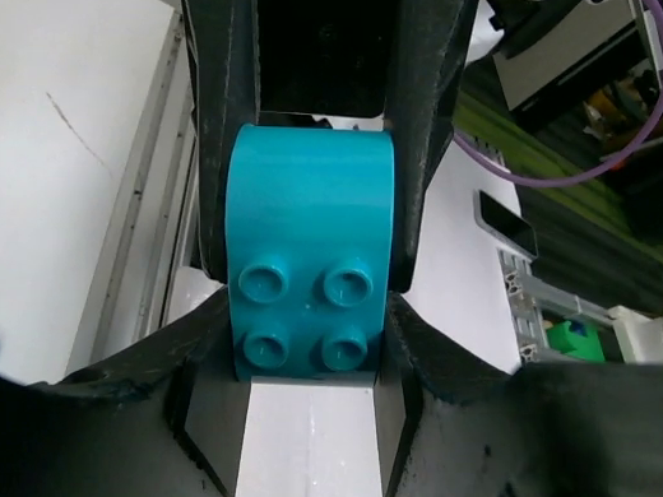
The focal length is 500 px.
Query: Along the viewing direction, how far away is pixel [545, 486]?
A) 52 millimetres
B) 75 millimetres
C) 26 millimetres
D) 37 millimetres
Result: D
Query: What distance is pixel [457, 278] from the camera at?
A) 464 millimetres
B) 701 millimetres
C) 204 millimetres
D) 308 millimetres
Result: B
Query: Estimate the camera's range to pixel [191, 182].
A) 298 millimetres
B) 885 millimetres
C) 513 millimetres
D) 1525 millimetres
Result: C
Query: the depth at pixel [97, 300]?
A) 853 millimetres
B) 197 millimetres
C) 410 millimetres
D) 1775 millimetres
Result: C
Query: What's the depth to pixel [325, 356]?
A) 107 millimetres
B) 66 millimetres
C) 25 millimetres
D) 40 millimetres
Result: A
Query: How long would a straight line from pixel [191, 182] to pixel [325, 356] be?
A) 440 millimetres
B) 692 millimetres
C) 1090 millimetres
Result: A
